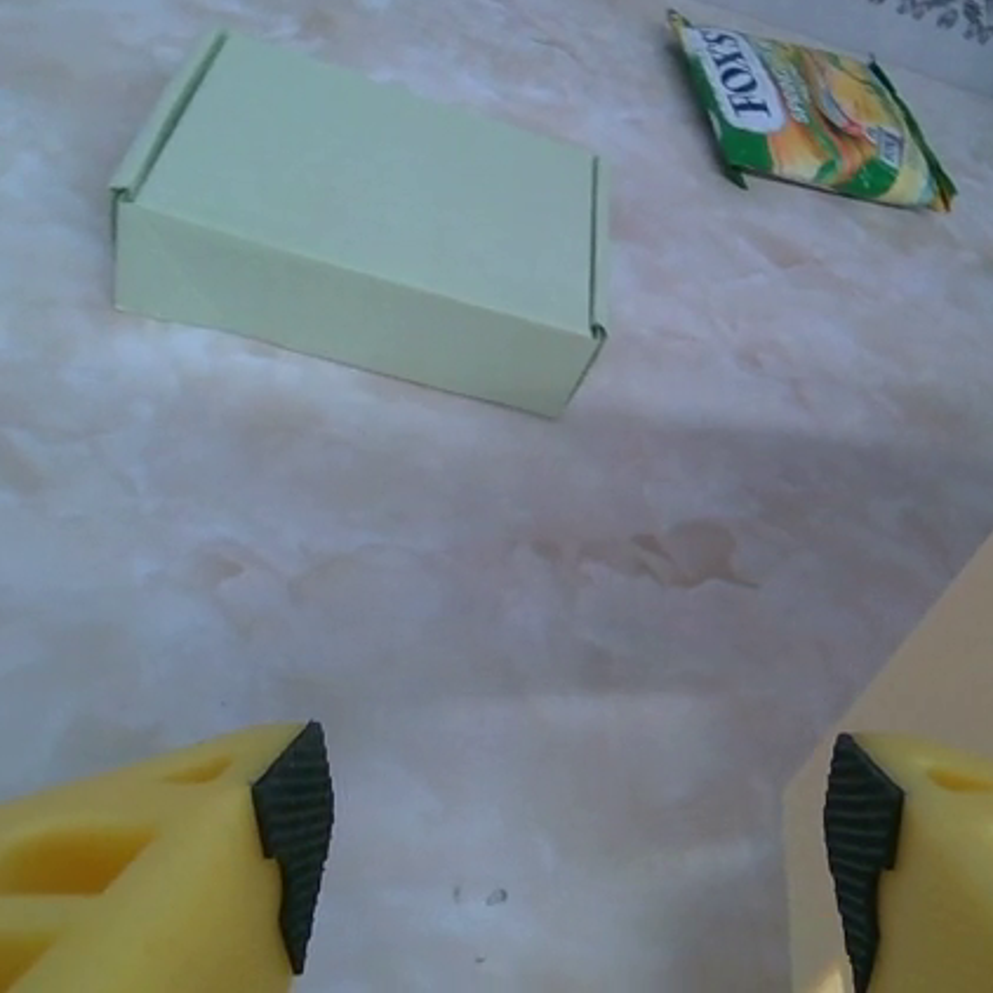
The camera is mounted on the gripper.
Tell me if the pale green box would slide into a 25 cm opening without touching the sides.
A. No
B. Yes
B.

